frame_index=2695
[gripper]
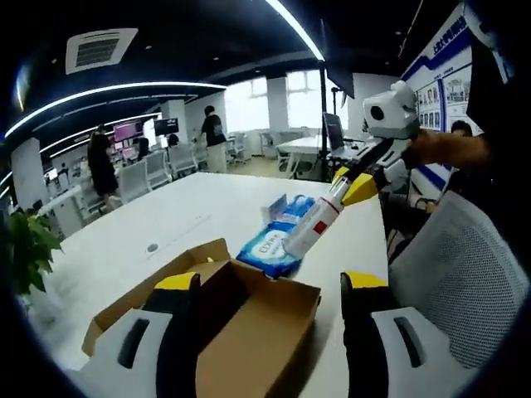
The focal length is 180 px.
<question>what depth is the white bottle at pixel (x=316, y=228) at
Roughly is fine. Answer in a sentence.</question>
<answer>That's 20 cm.</answer>
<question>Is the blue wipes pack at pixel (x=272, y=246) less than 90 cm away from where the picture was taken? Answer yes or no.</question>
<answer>Yes.</answer>
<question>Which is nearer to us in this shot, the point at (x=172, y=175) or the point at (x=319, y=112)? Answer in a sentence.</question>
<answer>That would be the point at (x=172, y=175).</answer>
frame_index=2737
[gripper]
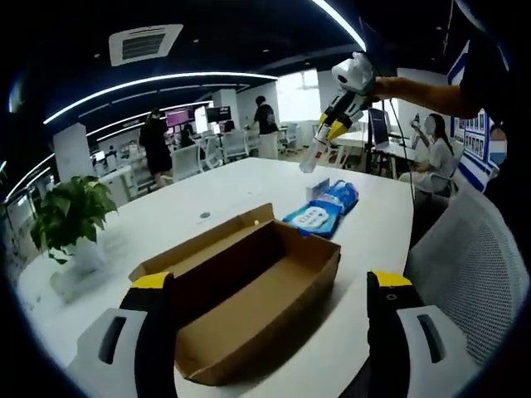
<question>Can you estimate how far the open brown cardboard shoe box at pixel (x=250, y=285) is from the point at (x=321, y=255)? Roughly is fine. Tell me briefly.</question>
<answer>Just about 15 cm.</answer>
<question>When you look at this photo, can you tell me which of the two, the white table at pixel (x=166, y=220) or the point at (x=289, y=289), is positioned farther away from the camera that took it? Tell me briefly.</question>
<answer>The white table at pixel (x=166, y=220), by depth.</answer>
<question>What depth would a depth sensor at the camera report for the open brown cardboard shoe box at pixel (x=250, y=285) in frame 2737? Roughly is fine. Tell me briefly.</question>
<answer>Around 31 cm.</answer>
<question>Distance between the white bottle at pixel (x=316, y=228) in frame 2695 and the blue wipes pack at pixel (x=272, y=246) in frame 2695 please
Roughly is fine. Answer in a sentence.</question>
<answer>It's about 20 cm.</answer>
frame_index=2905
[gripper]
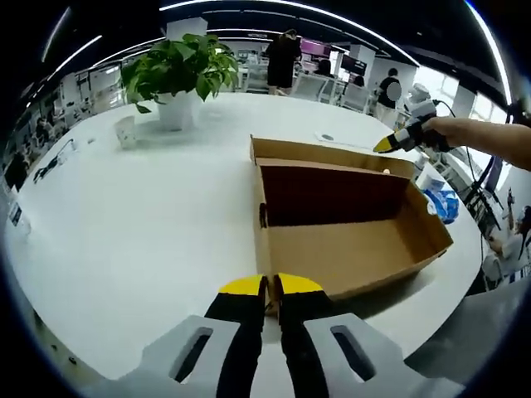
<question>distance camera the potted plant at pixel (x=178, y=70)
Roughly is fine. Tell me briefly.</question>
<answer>About 29 cm.</answer>
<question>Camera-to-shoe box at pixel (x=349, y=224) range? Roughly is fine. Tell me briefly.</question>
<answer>Close to 27 cm.</answer>
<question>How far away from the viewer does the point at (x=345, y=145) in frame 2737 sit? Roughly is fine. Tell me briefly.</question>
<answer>Somewhere near 226 cm.</answer>
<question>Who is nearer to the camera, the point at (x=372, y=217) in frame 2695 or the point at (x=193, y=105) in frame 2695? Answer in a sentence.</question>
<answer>It's the point at (x=372, y=217) in frame 2695.</answer>
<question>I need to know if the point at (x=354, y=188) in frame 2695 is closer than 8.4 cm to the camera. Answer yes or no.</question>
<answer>No.</answer>
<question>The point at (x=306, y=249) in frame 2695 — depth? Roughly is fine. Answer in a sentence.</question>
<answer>It's about 21 cm away.</answer>
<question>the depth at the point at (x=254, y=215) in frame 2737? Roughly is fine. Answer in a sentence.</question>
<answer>It's 42 cm away.</answer>
